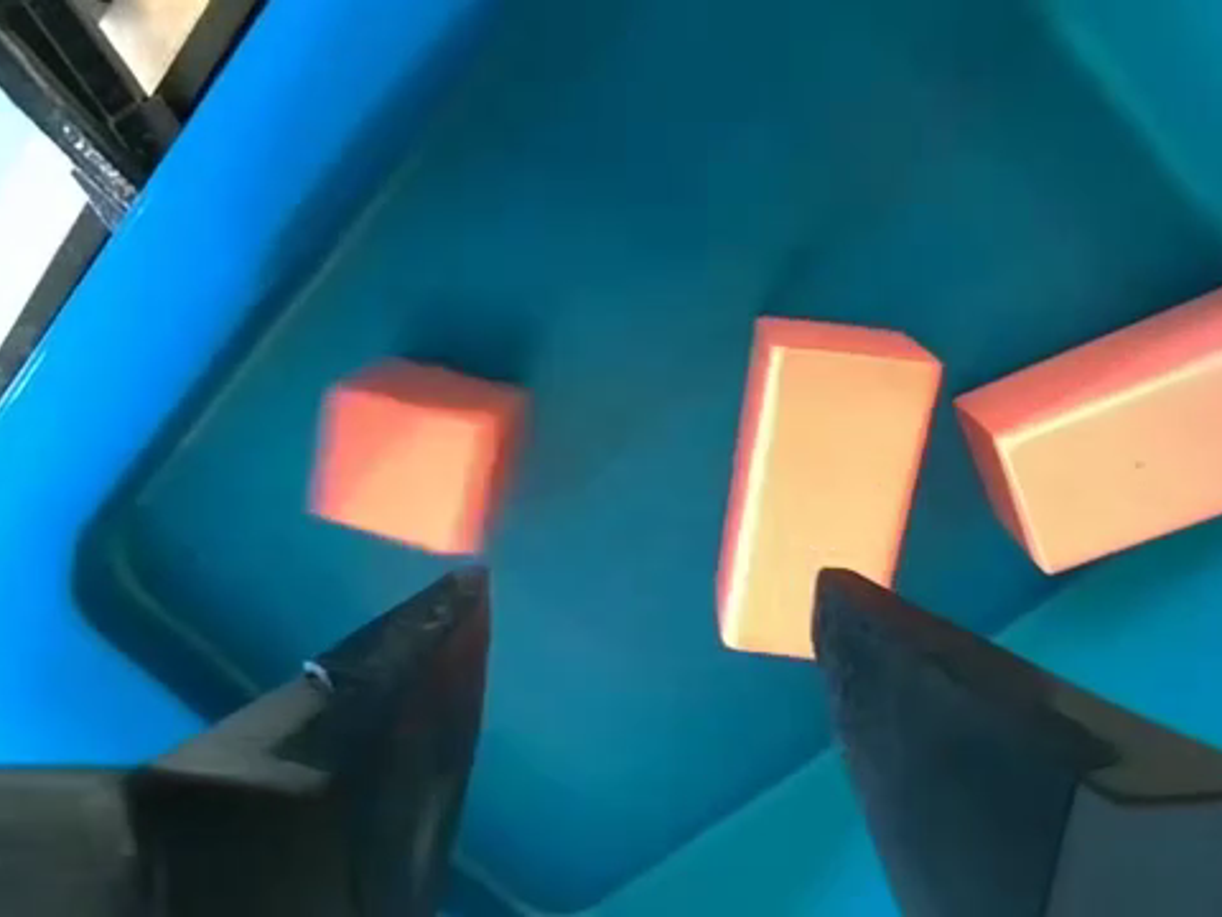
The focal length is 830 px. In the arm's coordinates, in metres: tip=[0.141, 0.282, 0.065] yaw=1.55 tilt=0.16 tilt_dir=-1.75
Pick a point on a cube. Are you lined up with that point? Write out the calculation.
Cube: pixel (416, 459)
Going straight down, the gripper lands at: (694, 442)
Offset right in the image ≈ -0.051 m
Offset up in the image ≈ 0.004 m
Image right, in the arm's axes = (cos(yaw), sin(yaw)) = (cos(1.55), sin(1.55)) = (0.021, 1.000)
Image up, in the arm's axes = (-sin(yaw), cos(yaw)) = (-1.000, 0.021)
Move = offset right · image right + offset up · image up = -0.051 · (0.021, 1.000) + 0.004 · (-1.000, 0.021) = (-0.005, -0.051) m
Goal = tip + move = (0.141, 0.282) + (-0.005, -0.051) = (0.136, 0.231) m
Length of the move = √((-0.005)² + (-0.051)²) = 0.051 m
Lined up (within 0.02 m)? 0.051 ≥ 0.02, so no
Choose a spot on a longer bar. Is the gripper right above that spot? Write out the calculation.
Longer bar: pixel (1172, 419)
Going straight down, the gripper lands at: (694, 442)
Offset right in the image ≈ 0.082 m
Offset up in the image ≈ 0.016 m
Image right, in the arm's axes = (cos(yaw), sin(yaw)) = (cos(1.55), sin(1.55)) = (0.021, 1.000)
Image up, in the arm's axes = (-sin(yaw), cos(yaw)) = (-1.000, 0.021)
Move = offset right · image right + offset up · image up = 0.082 · (0.021, 1.000) + 0.016 · (-1.000, 0.021) = (-0.014, 0.082) m
Goal = tip + move = (0.141, 0.282) + (-0.014, 0.082) = (0.127, 0.364) m
Length of the move = √((-0.014)² + 0.082²) = 0.083 m
Lined up (within 0.02 m)? 0.083 ≥ 0.02, so no
